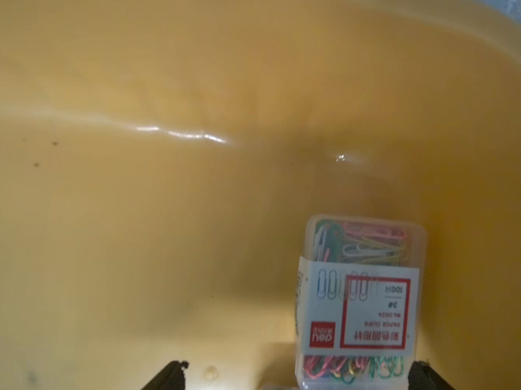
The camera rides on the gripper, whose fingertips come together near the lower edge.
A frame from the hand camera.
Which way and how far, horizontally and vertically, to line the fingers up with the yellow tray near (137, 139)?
Left by 7.2 cm, up by 6.9 cm.
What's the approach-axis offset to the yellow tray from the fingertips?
6.0 cm.
